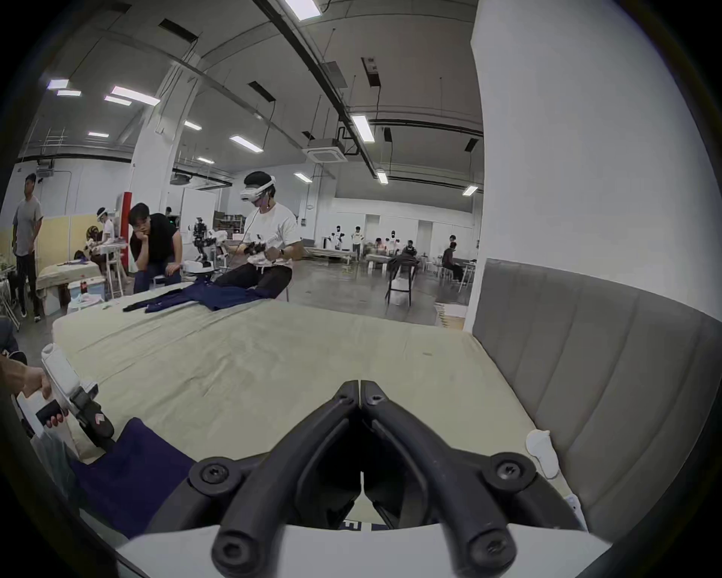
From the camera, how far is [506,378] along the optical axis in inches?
22.01

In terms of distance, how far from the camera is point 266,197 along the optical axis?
1367 millimetres

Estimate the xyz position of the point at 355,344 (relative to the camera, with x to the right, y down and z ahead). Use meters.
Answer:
(-0.021, 0.198, 0.749)

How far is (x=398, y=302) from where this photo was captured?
319.7 centimetres

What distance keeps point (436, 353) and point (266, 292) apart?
41.03 inches

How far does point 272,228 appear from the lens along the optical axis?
4.610 ft

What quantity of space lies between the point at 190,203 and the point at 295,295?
3.895m

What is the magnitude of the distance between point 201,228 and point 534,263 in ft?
16.019

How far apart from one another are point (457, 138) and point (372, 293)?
697.8 cm

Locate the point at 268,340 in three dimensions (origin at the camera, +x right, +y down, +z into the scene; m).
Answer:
(-0.320, 0.176, 0.686)

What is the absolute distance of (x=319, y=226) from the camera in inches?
357.58

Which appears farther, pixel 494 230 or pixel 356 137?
pixel 356 137

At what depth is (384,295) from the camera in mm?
3829

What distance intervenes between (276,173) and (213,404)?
1143.2 centimetres

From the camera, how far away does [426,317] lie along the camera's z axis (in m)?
2.740

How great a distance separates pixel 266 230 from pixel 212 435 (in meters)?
1.396

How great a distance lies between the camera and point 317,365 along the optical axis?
1.938ft

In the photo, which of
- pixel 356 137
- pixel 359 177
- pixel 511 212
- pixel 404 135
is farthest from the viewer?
pixel 359 177

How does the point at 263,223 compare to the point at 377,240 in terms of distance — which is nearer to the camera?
the point at 263,223

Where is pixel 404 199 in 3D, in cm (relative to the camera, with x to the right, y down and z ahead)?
(182.0, -379.1, 837.7)

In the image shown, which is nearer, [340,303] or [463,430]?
[463,430]

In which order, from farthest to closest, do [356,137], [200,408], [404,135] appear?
[404,135] → [356,137] → [200,408]

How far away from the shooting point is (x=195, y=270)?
3.303 metres
